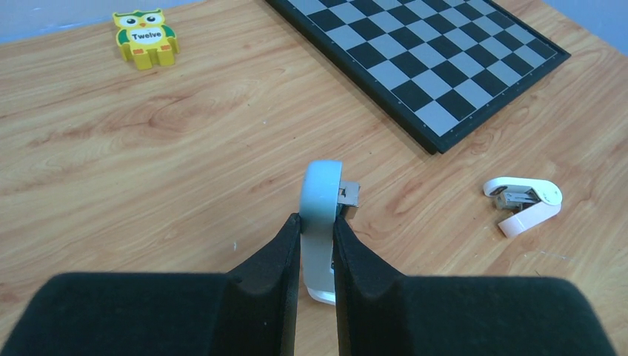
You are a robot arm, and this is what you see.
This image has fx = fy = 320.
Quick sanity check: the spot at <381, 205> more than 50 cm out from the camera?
no

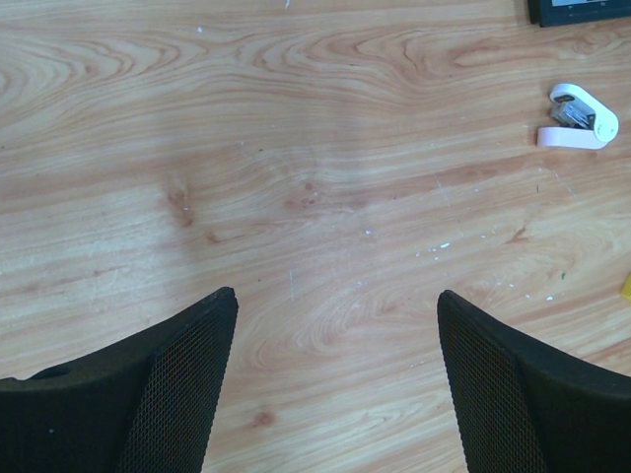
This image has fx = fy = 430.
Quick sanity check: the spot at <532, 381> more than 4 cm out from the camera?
yes

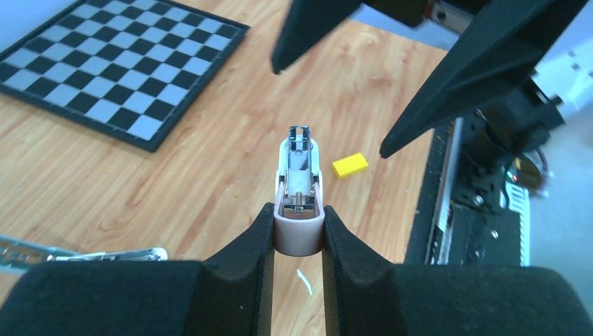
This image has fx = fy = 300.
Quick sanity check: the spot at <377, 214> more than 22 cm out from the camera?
yes

